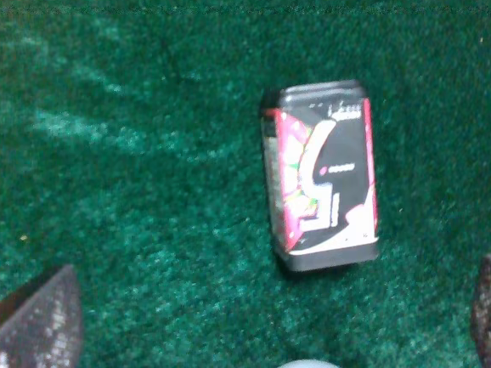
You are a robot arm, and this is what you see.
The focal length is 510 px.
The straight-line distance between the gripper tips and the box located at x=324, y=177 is 10.3cm.
